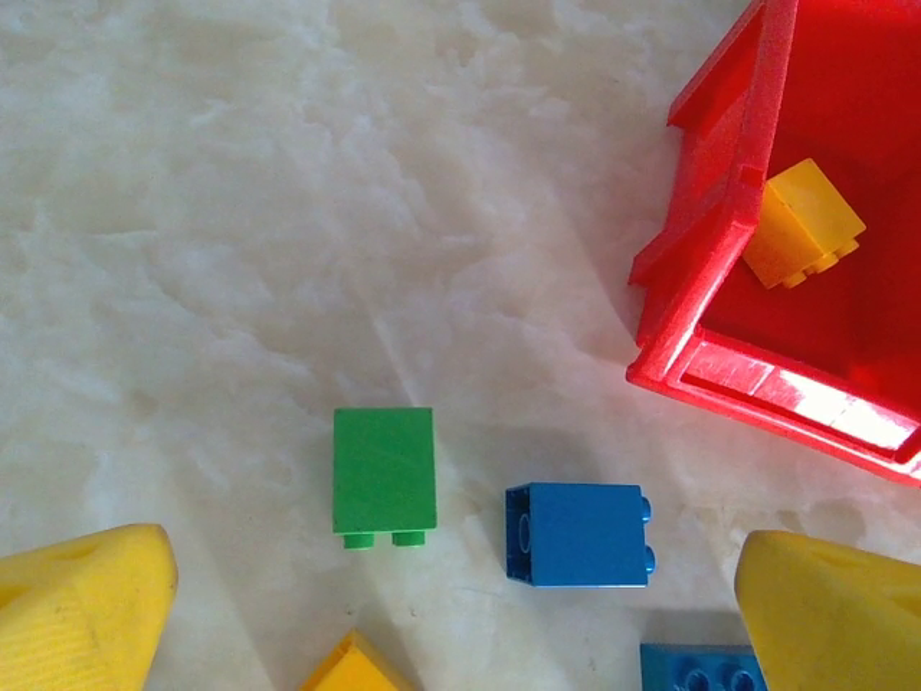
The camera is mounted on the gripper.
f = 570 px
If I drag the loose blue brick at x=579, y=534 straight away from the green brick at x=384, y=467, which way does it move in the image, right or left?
Right.
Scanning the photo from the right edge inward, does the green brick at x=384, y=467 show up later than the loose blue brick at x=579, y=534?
Yes.
